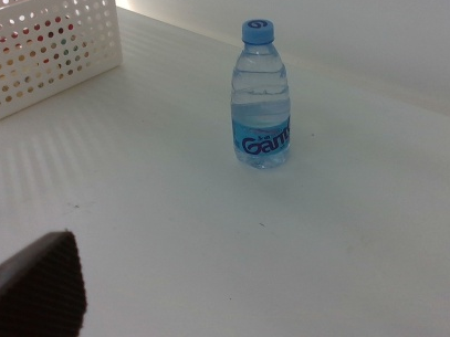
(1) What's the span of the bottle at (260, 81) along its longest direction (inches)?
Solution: 6.5
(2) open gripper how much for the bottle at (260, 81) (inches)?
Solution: 2.3
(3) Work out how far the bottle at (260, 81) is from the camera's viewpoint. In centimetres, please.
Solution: 50.9
